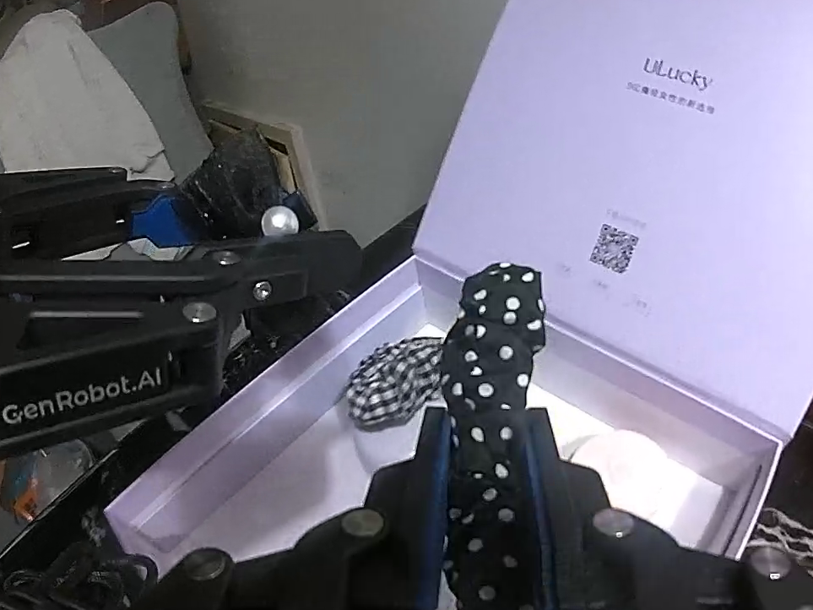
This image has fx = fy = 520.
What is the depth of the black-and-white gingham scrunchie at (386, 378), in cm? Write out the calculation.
Physical size ≈ 3.9 cm
Opposite edges: (387, 343), (407, 422)
Apparent size = √((407 − 387)² + (422 − 343)²) = 81 px
Distance from the camera = focal length × physical size ÷ apparent size = 520 × 3.9 ÷ 81 = 25.0 cm
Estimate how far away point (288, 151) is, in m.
0.832
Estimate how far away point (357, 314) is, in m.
0.277
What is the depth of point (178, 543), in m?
0.218
